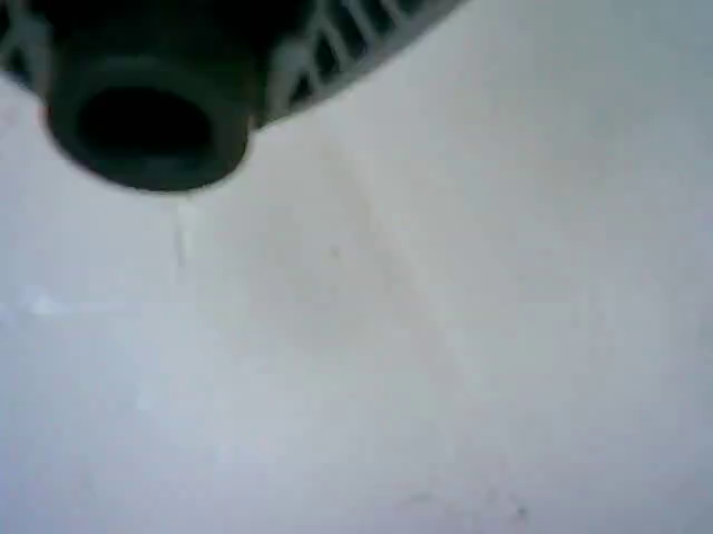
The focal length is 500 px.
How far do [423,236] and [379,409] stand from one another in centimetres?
7.7

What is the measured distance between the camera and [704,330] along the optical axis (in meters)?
0.18

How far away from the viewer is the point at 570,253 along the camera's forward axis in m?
0.19

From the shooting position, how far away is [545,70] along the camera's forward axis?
0.607 feet

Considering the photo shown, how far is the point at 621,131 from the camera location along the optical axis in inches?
7.16

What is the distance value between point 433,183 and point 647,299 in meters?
0.09

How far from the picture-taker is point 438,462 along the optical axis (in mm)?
213

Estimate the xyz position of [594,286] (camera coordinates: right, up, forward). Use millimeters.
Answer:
(91, -10, 190)

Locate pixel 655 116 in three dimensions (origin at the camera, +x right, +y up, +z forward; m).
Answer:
(0.108, 0.050, 0.179)

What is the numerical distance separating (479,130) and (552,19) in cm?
4.5

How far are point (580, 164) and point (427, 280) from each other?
71 millimetres

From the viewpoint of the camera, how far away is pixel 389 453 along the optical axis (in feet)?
0.71

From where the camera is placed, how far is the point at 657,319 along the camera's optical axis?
18.7 centimetres

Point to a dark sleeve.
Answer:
(145,128)

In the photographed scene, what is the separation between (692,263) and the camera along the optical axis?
0.597ft
